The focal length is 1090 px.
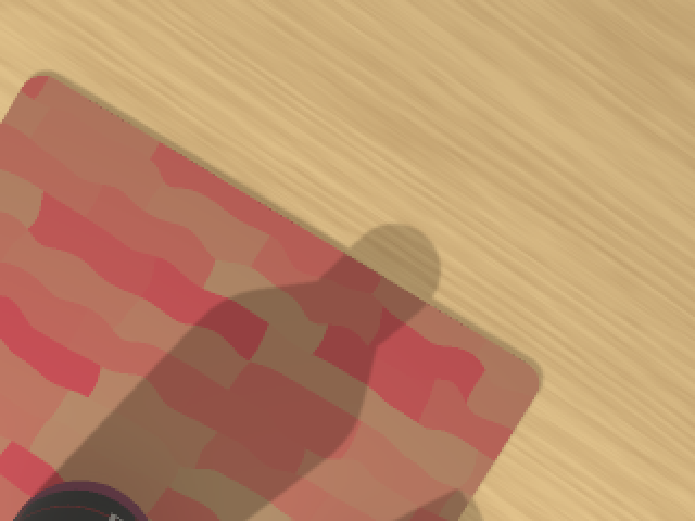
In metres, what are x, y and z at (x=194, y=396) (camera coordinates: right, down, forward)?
(-0.069, 0.061, 0.489)

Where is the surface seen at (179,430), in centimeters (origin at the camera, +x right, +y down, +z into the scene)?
(-7.6, 7.7, 49.0)

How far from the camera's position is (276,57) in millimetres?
483

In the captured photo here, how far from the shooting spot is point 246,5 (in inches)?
18.91

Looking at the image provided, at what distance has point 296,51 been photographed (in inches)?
19.05

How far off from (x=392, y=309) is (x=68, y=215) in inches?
5.91

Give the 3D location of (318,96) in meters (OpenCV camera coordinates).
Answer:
(-0.013, -0.073, 0.487)

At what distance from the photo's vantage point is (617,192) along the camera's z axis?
0.503 metres

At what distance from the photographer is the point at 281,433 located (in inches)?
19.47

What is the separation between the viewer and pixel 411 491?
1.649 ft

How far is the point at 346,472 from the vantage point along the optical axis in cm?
49.9

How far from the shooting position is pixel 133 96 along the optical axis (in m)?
0.479

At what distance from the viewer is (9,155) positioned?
47.3 cm
